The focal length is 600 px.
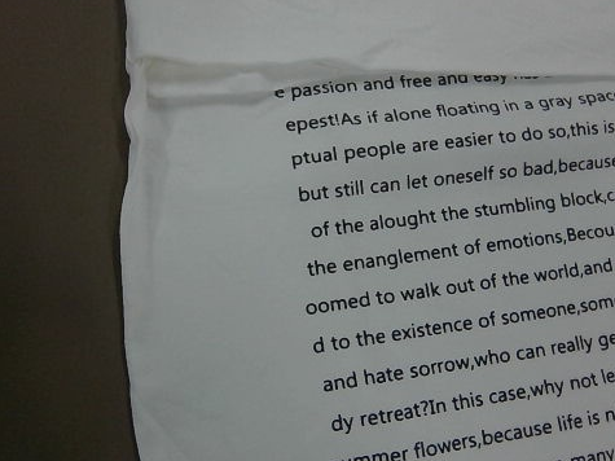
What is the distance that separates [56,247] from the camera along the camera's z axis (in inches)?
13.12

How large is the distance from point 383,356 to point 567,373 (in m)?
0.117

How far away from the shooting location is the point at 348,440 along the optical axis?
35.3 cm

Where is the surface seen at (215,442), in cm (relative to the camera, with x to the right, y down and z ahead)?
(-5.1, 11.8, 33.5)

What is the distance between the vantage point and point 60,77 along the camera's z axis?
346 millimetres

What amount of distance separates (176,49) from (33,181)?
116 millimetres

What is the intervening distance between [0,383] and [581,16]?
1.430 feet

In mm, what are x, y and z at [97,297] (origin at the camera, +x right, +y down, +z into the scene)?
(-118, 38, 334)

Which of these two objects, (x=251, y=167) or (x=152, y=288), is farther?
(x=251, y=167)

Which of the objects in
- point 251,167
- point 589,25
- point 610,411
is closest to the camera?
point 251,167

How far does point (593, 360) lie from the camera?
1.274 feet

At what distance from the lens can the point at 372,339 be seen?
364 millimetres

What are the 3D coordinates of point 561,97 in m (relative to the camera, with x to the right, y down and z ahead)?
(0.169, -0.089, 0.412)

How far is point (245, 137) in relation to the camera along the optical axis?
0.364 meters

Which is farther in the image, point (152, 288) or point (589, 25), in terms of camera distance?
point (589, 25)

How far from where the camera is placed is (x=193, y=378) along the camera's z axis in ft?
1.106

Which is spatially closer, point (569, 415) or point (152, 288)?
point (152, 288)

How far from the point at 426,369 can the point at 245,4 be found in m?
0.251

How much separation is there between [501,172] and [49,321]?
0.951ft

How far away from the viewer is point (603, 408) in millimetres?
385

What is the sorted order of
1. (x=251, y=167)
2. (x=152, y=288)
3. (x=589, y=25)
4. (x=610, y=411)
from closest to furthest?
(x=152, y=288) → (x=251, y=167) → (x=610, y=411) → (x=589, y=25)

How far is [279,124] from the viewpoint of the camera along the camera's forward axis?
370mm

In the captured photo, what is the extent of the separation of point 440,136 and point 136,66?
194mm
